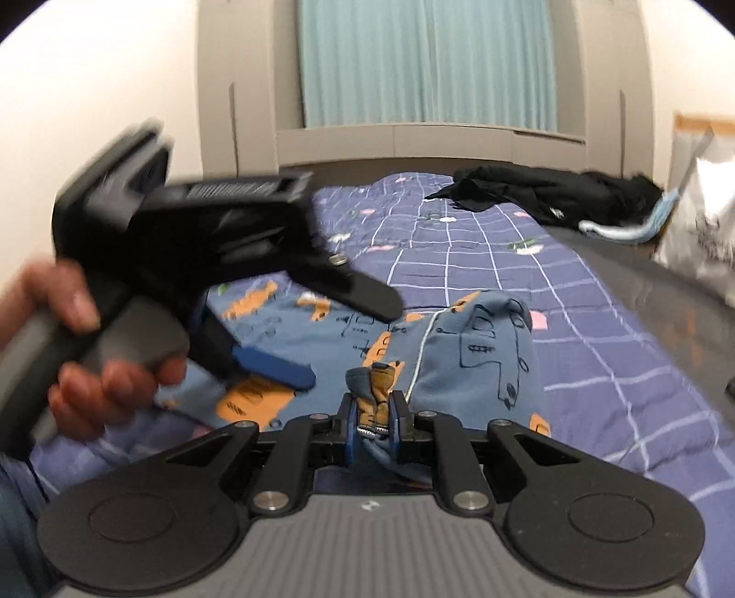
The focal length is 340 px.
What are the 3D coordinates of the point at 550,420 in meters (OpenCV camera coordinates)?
(0.115, 0.064, 0.191)

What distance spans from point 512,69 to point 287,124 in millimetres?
1590

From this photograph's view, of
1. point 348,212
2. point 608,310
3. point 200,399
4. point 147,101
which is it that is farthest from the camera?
point 147,101

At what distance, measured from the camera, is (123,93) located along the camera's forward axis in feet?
3.546

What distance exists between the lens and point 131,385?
116 mm

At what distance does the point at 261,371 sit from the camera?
0.706 ft

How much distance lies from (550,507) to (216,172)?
2339 millimetres

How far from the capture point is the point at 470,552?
0.043 m

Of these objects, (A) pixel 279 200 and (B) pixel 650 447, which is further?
(B) pixel 650 447

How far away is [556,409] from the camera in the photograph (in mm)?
198

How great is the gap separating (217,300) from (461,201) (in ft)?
2.316

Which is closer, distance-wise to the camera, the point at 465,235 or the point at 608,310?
the point at 608,310

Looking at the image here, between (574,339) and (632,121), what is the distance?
2175mm

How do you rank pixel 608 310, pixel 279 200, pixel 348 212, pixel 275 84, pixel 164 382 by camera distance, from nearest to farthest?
pixel 279 200 → pixel 164 382 → pixel 608 310 → pixel 348 212 → pixel 275 84

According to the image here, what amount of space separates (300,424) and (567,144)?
214.3cm

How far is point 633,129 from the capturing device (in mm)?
1383

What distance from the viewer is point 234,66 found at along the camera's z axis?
1541 millimetres

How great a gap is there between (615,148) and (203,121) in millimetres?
2593

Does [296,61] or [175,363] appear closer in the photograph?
[175,363]

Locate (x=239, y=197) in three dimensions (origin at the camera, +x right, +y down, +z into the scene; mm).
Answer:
(-49, -45, 113)

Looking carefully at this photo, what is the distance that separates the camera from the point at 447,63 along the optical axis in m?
1.776

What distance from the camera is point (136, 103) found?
1195 millimetres

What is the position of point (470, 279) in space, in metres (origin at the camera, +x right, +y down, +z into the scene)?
(0.124, -0.052, 0.414)
